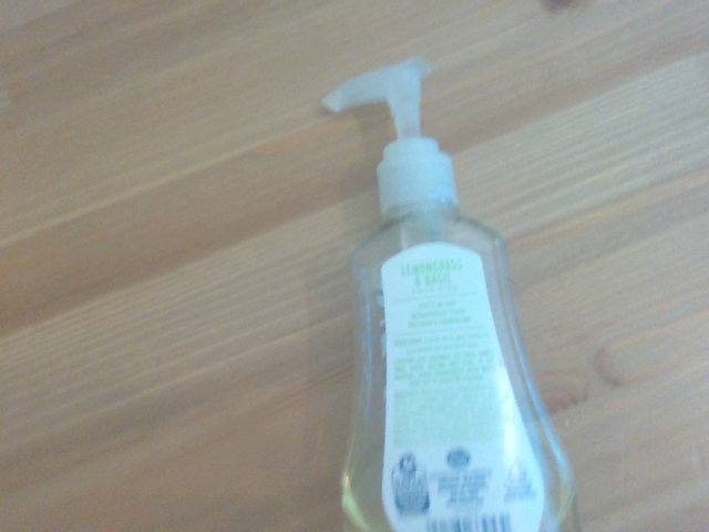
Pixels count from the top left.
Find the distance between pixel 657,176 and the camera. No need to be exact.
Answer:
The camera is 26 cm from pixel 657,176.
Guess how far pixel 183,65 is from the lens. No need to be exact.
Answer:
Estimated at 28 cm.
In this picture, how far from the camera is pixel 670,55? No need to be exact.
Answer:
Approximately 27 cm.
